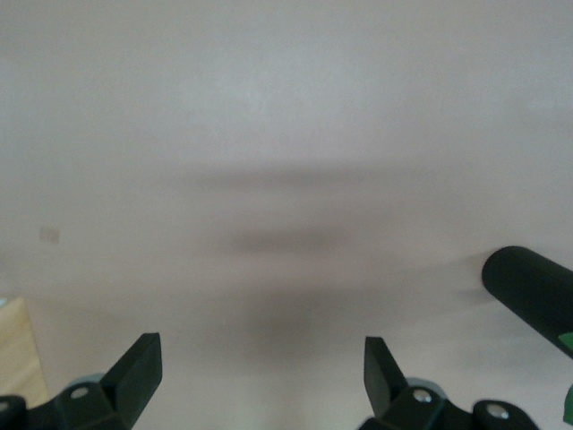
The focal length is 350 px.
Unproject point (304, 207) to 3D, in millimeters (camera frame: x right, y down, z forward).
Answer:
(25, -14, 532)

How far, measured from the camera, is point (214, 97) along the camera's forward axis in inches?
19.21

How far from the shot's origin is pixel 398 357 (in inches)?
23.79

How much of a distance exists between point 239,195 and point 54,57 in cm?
31.3

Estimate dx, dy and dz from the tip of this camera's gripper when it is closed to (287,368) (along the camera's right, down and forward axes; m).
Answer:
(0.009, 0.205, 0.437)

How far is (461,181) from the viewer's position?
1.744 ft

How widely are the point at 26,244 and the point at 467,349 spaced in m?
0.750

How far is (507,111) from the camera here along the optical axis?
0.508m

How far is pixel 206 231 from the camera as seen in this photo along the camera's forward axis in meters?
0.535

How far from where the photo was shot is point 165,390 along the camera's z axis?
60.3 cm

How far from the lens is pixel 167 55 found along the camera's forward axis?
18.59 inches

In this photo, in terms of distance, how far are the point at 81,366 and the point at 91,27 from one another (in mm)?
533

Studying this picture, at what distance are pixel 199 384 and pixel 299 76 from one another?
0.533 m

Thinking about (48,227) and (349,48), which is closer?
(349,48)

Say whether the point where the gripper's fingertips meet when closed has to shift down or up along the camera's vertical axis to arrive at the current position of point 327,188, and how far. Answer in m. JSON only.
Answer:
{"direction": "up", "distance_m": 0.102}

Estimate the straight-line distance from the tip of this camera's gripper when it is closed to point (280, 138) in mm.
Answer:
383

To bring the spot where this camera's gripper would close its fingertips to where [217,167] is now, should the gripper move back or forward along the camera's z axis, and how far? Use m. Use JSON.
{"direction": "forward", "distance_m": 0.349}

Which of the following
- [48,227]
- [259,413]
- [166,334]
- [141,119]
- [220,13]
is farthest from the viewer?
[259,413]

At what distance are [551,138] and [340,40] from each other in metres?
0.353

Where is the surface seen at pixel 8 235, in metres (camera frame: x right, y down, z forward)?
(-0.429, 0.029, 0.525)

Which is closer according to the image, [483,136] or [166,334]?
[483,136]

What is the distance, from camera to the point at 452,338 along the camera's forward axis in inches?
23.58

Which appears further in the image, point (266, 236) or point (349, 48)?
point (266, 236)

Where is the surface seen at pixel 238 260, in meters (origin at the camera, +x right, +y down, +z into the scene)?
(-0.079, 0.069, 0.549)

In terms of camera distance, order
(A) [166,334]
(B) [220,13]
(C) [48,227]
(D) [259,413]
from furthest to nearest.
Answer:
(D) [259,413] → (A) [166,334] → (C) [48,227] → (B) [220,13]

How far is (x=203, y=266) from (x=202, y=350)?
153 millimetres

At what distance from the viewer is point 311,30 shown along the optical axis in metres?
0.471
